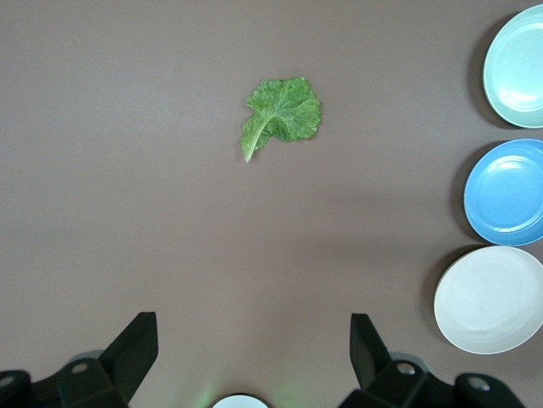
Q: Seen from the camera, which is farther off, pixel (114, 136) or pixel (328, 382)?
A: Pixel (328, 382)
Q: Find the distance between pixel (55, 24) and the camera. In millimetres, please.
A: 561 millimeters
Q: I'd like the distance from the camera to pixel (180, 382). In millimetres, please.
A: 684 millimeters
Q: Which object lies further away from the lens, pixel (69, 344) or pixel (23, 42)?
A: Pixel (69, 344)
Q: At what distance from the camera does pixel (18, 286) appear? In millimetres, please.
A: 645 millimeters
Q: Not the pixel distance, the real one: how far is pixel (180, 382) from pixel (55, 24)? In millimetres, please.
A: 714 millimeters
